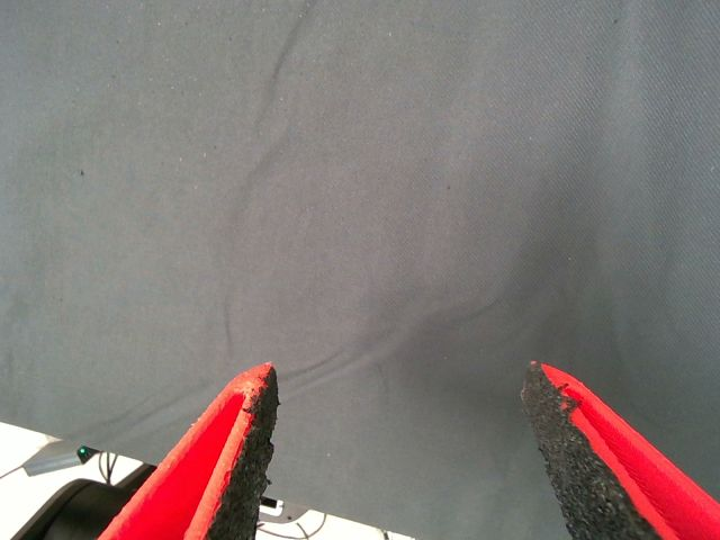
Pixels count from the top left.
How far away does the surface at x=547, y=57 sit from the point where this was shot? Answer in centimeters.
Roughly 16.0 centimeters.
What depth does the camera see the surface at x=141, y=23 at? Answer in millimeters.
About 174 millimeters.
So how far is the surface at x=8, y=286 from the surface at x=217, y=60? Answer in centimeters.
Roughly 15.8 centimeters in a straight line.
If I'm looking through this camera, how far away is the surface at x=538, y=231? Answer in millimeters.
Estimated at 177 millimeters.
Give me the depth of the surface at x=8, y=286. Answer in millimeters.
The camera is 217 millimeters from the surface at x=8, y=286.
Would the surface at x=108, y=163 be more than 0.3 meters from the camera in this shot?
no
